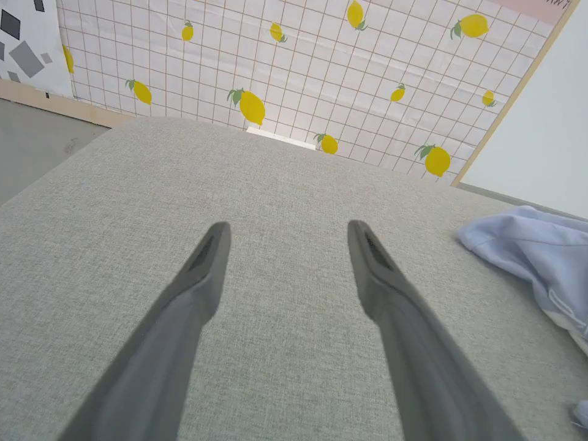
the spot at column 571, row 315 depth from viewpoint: 0.24 meters
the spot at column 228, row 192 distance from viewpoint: 0.29 meters
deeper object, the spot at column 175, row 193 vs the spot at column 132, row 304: the spot at column 175, row 193
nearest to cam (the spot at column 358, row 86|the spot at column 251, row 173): the spot at column 251, row 173
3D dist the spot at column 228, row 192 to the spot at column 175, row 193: 0.05 meters
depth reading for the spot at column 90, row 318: 0.17 meters
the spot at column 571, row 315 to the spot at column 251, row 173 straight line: 0.30 meters
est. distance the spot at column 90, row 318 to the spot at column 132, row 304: 0.02 meters
